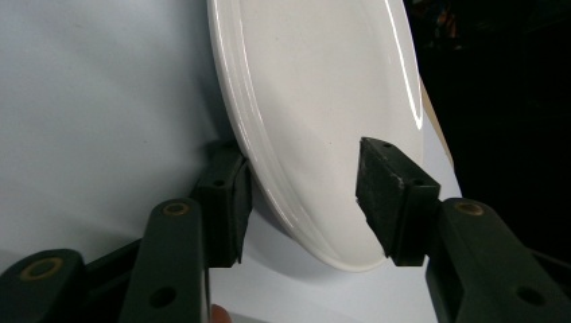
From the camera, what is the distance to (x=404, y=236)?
0.251ft

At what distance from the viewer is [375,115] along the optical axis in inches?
7.96

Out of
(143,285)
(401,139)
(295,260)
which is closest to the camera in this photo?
(143,285)

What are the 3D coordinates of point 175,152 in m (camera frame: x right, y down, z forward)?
(-0.033, -0.003, 0.087)

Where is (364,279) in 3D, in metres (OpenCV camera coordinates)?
(0.048, 0.071, 0.177)

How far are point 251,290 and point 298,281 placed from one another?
0.094 ft

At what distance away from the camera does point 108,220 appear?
7.2cm

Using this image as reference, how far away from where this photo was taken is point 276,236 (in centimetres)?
11.9

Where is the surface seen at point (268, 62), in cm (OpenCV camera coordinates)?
(-0.7, -4.0, 11.8)

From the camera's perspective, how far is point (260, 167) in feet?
0.287

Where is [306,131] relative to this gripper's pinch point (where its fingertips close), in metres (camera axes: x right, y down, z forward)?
(0.000, -0.017, 0.029)

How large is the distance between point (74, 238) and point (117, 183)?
1.5 cm

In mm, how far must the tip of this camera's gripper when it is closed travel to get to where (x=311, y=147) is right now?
33

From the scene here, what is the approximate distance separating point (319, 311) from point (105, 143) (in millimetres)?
119

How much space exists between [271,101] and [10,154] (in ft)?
0.256

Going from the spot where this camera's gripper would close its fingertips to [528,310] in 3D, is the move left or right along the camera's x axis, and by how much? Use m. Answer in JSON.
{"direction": "right", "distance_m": 0.028}

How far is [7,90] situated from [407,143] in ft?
0.719

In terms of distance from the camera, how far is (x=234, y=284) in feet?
0.332

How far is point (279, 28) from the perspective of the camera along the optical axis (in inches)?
5.07

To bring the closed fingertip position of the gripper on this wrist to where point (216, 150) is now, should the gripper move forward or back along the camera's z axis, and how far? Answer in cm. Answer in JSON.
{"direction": "back", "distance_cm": 1.8}

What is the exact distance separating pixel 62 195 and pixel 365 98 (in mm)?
171

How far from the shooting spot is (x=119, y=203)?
74 millimetres

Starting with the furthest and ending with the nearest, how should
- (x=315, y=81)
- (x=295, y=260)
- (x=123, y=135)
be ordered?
(x=315, y=81) > (x=295, y=260) > (x=123, y=135)

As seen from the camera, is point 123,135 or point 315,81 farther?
point 315,81

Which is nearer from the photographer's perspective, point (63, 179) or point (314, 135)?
point (63, 179)

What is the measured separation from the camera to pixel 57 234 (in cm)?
6.4

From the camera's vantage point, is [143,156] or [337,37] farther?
[337,37]
